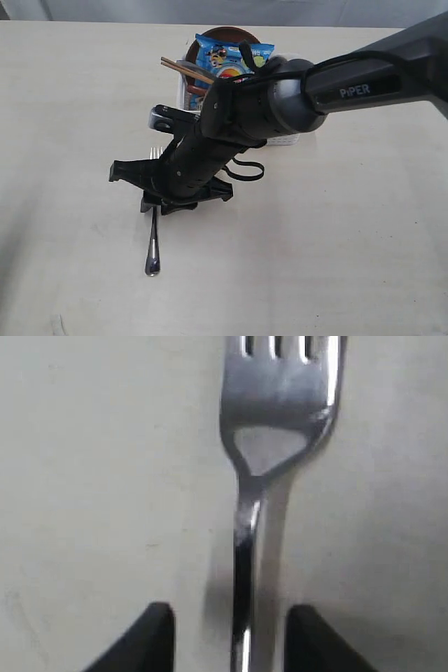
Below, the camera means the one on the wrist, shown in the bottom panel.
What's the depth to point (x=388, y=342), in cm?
Approx. 10.4 cm.
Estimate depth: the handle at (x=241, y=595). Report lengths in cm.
Approx. 12.8 cm.
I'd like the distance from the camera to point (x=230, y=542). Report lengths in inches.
Approx. 5.1 in.
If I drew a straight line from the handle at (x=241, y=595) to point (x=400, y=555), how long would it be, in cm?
Approx. 3.8 cm.
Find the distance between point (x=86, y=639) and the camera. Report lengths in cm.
Approx. 16.0 cm.
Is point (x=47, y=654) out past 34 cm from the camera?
No.
